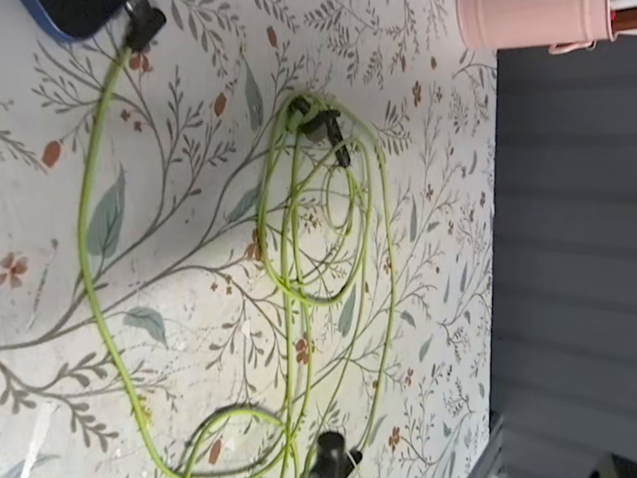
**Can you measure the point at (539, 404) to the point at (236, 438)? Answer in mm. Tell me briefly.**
Close to 528 mm.

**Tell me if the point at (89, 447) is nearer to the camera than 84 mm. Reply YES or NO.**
NO

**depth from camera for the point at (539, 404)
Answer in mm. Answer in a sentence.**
It's 701 mm away.

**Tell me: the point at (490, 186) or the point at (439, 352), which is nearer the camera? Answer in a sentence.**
The nearer one is the point at (439, 352).

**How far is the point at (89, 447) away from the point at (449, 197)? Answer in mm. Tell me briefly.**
Best guess: 377 mm.

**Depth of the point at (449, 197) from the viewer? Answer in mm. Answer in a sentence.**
It's roughly 508 mm from the lens.

